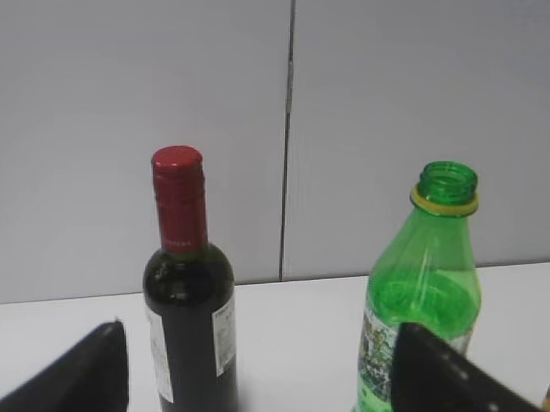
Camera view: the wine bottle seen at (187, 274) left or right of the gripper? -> left
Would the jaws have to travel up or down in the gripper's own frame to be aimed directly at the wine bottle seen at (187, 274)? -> down
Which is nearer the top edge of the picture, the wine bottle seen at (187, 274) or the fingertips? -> the wine bottle seen at (187, 274)
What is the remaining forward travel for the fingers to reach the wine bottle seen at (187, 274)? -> about 6.6 inches
